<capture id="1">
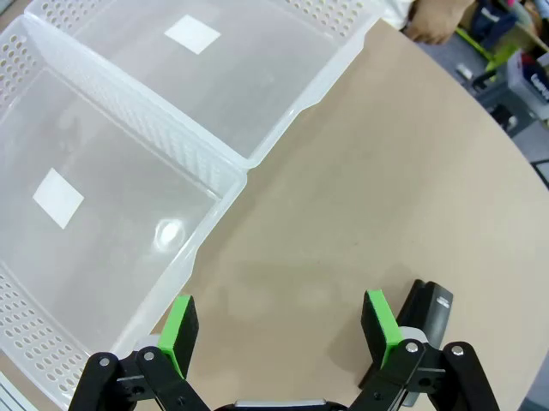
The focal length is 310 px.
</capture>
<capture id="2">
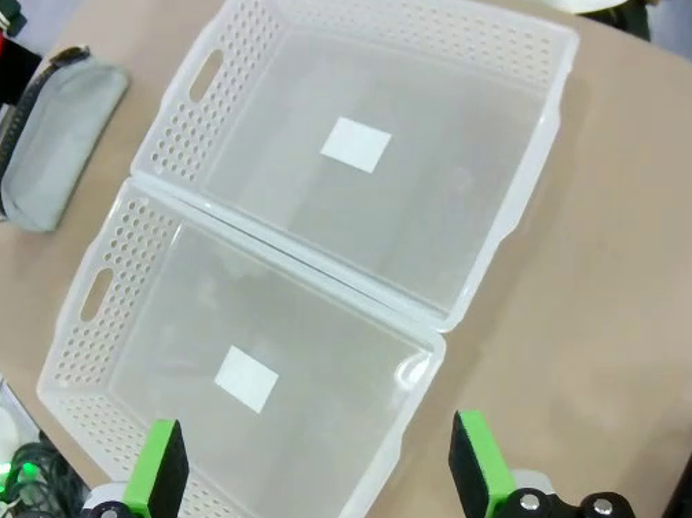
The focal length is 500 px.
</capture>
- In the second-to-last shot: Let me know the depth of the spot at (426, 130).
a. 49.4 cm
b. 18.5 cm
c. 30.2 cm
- c
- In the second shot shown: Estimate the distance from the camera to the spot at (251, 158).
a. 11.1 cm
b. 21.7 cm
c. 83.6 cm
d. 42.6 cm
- d
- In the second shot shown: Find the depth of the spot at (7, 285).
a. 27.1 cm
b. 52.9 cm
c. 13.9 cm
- b
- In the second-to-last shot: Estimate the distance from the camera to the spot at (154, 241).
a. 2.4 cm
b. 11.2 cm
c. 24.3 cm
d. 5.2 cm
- c
